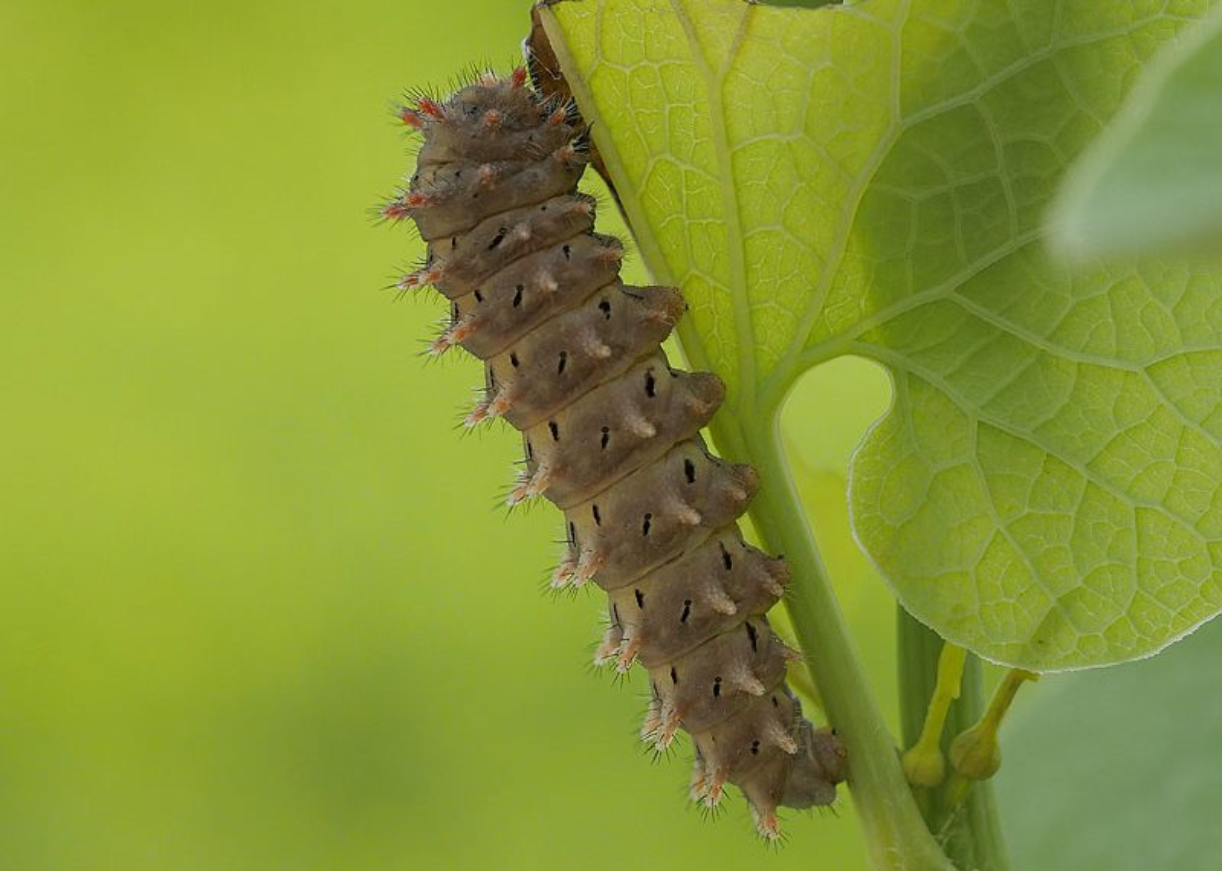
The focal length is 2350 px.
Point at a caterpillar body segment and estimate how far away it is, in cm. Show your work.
Location: (610, 437)
Opposite edges: (457, 95), (775, 835)
Size in pixels = √((775 − 457)² + (835 − 95)²) = 805 px
Actual size ≈ 3.4 cm
Distance from the camera = focal length × actual size / size in pixels = 2350 × 3.4 / 805 = 9.9 cm
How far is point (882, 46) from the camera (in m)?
0.087
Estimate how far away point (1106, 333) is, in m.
0.088
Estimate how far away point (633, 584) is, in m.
0.101
